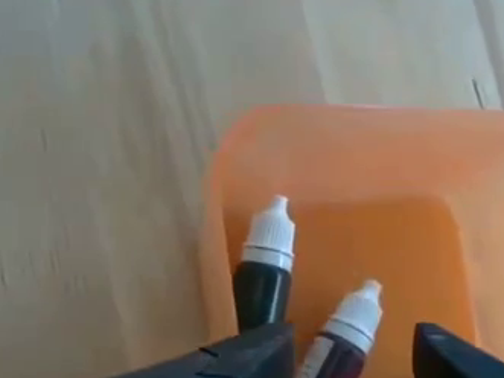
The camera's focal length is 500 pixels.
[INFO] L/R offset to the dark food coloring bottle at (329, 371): 0.6 centimeters left
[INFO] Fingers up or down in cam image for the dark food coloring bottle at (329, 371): down
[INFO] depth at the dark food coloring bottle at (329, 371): 15.3 centimeters
